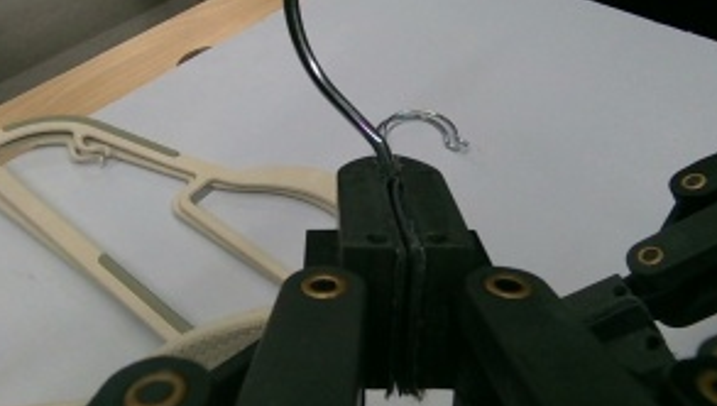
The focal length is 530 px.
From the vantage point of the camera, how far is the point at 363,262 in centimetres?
8.4

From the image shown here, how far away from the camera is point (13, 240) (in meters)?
0.289

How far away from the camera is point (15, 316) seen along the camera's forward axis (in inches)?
10.20

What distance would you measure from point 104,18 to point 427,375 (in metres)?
1.776

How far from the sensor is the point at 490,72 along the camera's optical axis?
14.92 inches

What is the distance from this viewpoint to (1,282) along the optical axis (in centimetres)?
27.1

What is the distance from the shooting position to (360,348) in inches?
2.53

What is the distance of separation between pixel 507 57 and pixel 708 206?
29.0 cm

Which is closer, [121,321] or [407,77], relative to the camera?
[121,321]

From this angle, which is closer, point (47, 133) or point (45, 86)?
point (47, 133)

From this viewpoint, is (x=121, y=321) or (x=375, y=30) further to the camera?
(x=375, y=30)

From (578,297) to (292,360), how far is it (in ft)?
0.194

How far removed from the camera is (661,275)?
110mm

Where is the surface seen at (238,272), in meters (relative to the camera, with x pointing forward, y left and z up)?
(0.275, 0.062, -0.036)

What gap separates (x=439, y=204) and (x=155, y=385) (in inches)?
2.19

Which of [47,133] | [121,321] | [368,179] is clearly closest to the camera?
[368,179]

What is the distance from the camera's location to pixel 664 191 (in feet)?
0.999

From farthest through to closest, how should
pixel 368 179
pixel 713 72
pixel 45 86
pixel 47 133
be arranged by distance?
1. pixel 45 86
2. pixel 713 72
3. pixel 47 133
4. pixel 368 179

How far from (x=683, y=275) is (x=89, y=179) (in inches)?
12.21

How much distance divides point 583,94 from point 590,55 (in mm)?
47

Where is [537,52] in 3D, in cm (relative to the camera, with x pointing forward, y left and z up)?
(39.1, -13.1, 11.1)

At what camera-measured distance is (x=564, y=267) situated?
27.4 centimetres

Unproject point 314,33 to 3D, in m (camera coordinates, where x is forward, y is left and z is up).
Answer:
(0.416, 0.036, 0.136)
